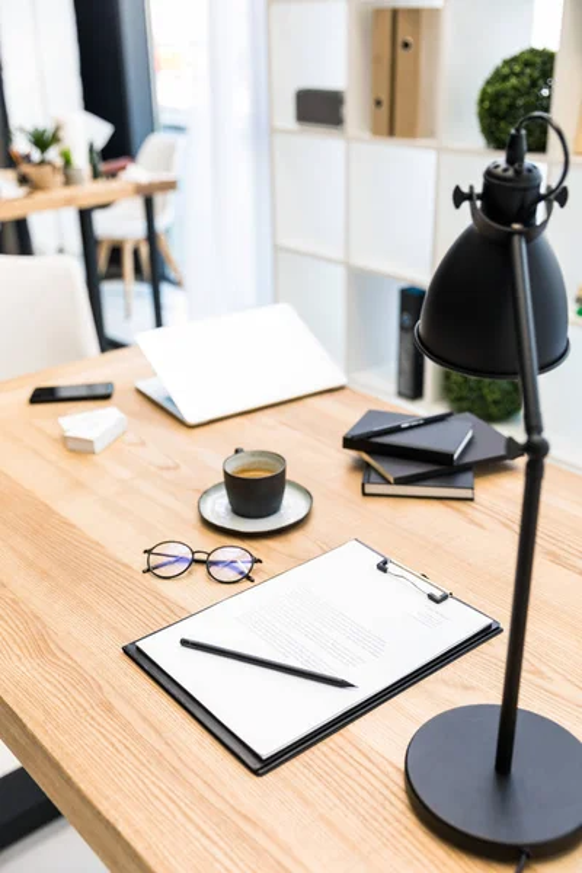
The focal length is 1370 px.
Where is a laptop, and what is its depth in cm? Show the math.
Location: (234, 364)
Edges: (136, 383), (328, 354)
Size in the image = sqrt((328 - 136)^2 + (383 - 354)^2) = 194 px
True size: about 28.3 cm
Depth = focal length * true size / size in the image = 1370 * 28.3 / 194 = 199.9 cm
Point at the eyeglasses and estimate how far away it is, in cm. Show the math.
Location: (214, 560)
Edges: (147, 557), (262, 562)
Size in the image = sqrt((262 - 147)^2 + (562 - 557)^2) = 115 px
True size: about 12.9 cm
Depth = focal length * true size / size in the image = 1370 * 12.9 / 115 = 153.7 cm
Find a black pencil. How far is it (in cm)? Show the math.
Location: (266, 664)
Edges: (181, 640), (355, 687)
Size in the image = sqrt((355 - 181)^2 + (687 - 640)^2) = 180 px
True size: about 17.6 cm
Depth = focal length * true size / size in the image = 1370 * 17.6 / 180 = 134.0 cm
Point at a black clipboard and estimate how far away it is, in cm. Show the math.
Location: (315, 735)
Edges: (192, 715), (501, 630)
Size in the image = sqrt((501 - 192)^2 + (715 - 630)^2) = 320 px
True size: about 30.1 cm
Depth = focal length * true size / size in the image = 1370 * 30.1 / 320 = 128.9 cm
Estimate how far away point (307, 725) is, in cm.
128.2
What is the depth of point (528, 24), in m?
2.978
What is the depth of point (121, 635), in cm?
142.0
